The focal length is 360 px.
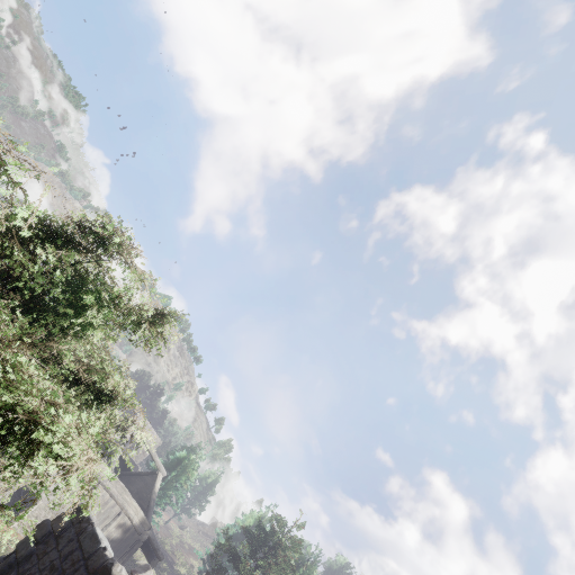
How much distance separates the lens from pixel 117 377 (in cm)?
706

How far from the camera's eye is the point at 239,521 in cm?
3585

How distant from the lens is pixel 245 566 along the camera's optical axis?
2027cm

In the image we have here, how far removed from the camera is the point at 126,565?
27206 millimetres

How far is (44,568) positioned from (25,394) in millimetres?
6479

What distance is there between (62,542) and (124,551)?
17199 mm

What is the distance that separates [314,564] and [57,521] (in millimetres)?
27728

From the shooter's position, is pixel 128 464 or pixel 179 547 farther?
pixel 179 547

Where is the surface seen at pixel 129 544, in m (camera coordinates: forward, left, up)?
(20.83, 9.68, -15.78)

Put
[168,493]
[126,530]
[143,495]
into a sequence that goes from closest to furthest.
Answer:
[126,530] < [143,495] < [168,493]

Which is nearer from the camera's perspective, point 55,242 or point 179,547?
point 55,242

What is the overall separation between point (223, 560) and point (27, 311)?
39886mm

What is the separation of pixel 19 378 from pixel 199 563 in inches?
2594

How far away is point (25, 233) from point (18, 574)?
8.13 m

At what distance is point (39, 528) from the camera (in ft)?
27.4

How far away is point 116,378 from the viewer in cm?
704

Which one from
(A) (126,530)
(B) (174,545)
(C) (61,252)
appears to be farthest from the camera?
(B) (174,545)

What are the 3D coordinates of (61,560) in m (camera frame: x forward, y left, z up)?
(7.16, 4.83, -5.84)

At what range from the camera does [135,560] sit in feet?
98.3

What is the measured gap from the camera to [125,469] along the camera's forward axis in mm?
28145

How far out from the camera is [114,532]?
20335 mm

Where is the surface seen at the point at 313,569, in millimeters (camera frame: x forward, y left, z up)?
(28024, -2036, -22913)

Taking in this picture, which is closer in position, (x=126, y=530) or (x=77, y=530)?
(x=77, y=530)
